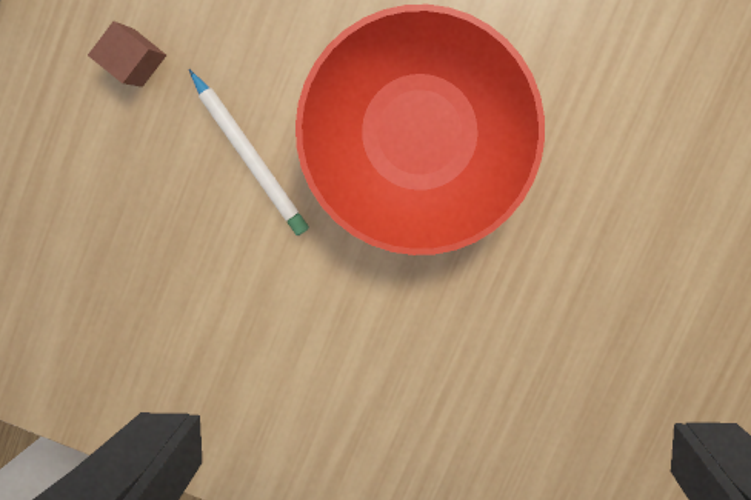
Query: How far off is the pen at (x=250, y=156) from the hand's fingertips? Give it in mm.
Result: 233
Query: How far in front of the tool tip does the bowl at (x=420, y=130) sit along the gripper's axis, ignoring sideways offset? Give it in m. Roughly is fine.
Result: 0.22
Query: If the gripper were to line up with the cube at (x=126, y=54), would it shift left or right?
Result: left
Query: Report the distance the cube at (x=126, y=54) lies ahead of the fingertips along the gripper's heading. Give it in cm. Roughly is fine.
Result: 20
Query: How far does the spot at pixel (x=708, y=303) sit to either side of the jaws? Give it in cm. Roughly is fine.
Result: 15 to the right
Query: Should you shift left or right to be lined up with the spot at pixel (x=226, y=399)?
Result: left
